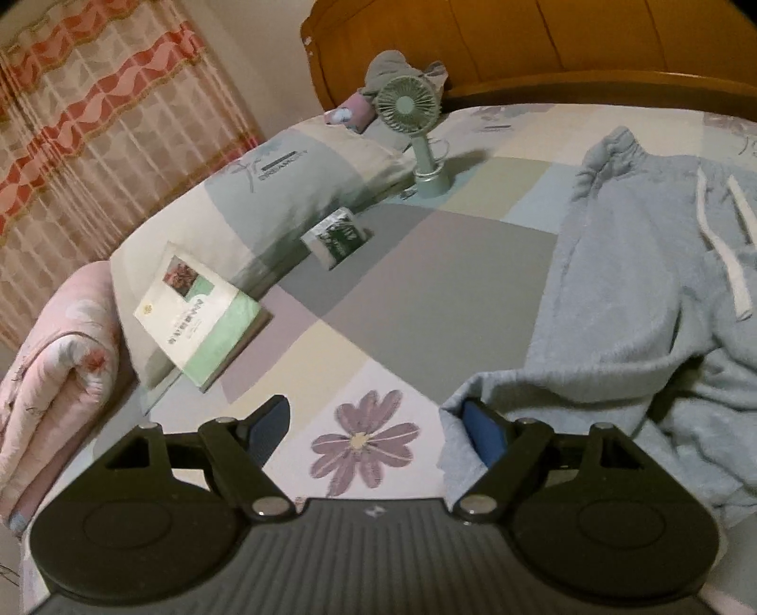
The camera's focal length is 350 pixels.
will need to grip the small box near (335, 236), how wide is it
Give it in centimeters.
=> Around 8.5 cm across.
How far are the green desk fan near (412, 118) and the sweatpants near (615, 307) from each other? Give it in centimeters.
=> My estimate is 42.4 cm.
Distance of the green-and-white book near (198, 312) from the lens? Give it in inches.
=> Around 20.9 in.
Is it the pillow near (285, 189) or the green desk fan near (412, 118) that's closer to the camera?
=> It's the green desk fan.
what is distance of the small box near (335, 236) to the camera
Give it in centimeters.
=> Around 52.3 cm.
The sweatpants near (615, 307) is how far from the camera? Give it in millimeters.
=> It's 239 mm away.
